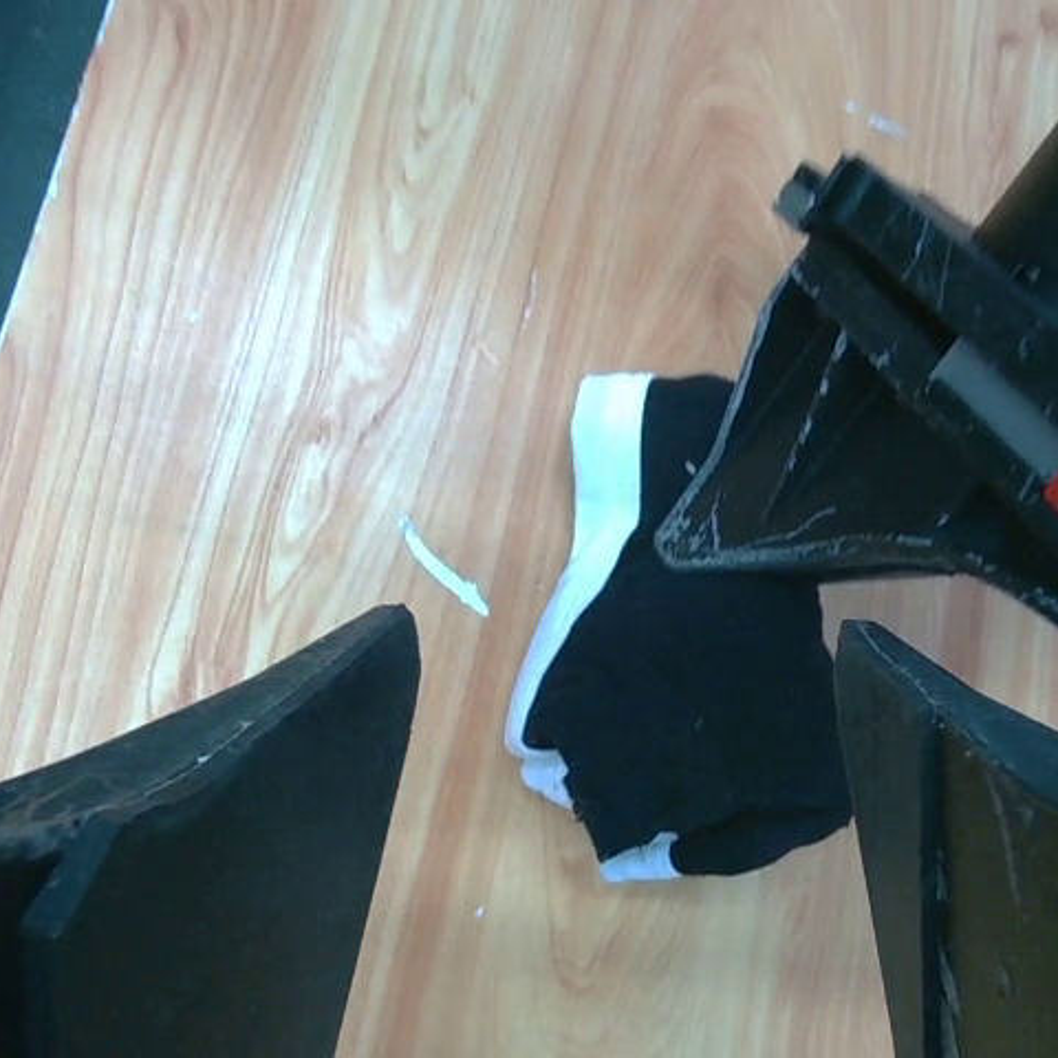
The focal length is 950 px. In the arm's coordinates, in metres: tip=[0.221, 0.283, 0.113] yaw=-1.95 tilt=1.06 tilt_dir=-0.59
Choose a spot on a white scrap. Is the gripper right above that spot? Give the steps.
White scrap: pixel (433, 563)
Going straight down, the gripper lands at: (506, 649)
Error right in the image ≈ -0.020 m
Error up in the image ≈ 0.022 m
Image right, in the arm's axes = (cos(yaw), sin(yaw)) = (cos(-1.95), sin(-1.95)) = (-0.370, -0.929)
Image up, in the arm's axes = (-sin(yaw), cos(yaw)) = (0.929, -0.370)
Move = error right × image right + error up × image up = -0.020 × (-0.370, -0.929) + 0.022 × (0.929, -0.370) = (0.028, 0.010) m
Goal = tip + move = (0.221, 0.283) + (0.028, 0.010) = (0.249, 0.293) m
Length of the move = √(0.028² + 0.010²) = 0.030 m
Lined up (within 0.02 m)? 0.030 ≥ 0.02, so no
